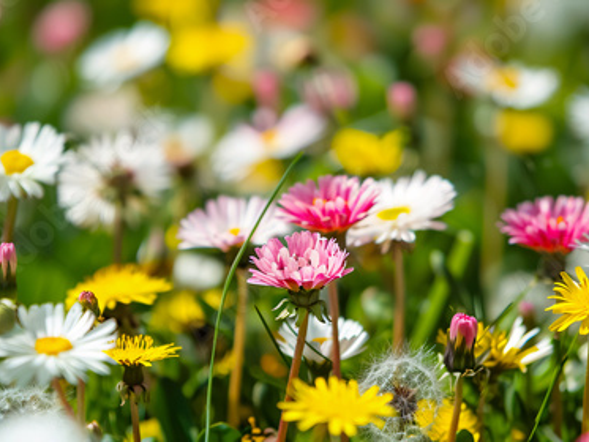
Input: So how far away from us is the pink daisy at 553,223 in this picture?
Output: About 322 mm.
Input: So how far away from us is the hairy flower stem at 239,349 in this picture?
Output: About 334 mm.
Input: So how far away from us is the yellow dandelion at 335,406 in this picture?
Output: About 268 mm.
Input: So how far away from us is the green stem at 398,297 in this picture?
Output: About 347 mm.
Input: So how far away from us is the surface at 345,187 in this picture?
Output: About 316 mm.
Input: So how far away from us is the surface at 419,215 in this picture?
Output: About 329 mm.
